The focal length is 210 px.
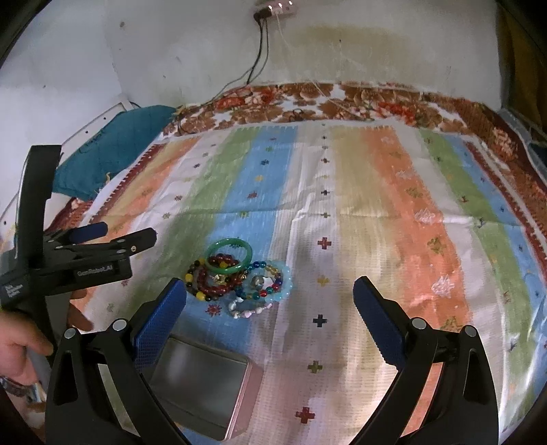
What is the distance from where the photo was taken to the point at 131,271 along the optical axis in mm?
117

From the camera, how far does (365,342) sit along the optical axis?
0.20 metres

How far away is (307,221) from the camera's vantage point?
1.101 feet

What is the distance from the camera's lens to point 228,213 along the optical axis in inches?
15.55

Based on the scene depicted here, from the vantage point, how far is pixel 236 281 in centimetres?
28.4

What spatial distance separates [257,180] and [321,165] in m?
0.14

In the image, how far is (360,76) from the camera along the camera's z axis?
67.6 centimetres

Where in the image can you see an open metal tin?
[202, 383]

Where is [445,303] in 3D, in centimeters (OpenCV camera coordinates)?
(23.8, 10.9, 20.1)

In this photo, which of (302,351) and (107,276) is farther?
(302,351)

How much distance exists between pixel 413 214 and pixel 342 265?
0.17 metres

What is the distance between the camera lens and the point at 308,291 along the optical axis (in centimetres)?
25.8

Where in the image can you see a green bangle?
[230, 256]

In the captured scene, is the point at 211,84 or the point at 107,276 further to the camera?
the point at 211,84

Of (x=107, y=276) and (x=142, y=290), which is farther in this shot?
(x=142, y=290)

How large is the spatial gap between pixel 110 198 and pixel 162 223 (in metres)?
0.35

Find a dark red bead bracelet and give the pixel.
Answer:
(219, 279)

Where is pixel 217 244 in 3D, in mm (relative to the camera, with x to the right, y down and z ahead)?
(-91, 34, 340)

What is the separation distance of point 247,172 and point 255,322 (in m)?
0.34

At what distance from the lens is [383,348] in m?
0.07
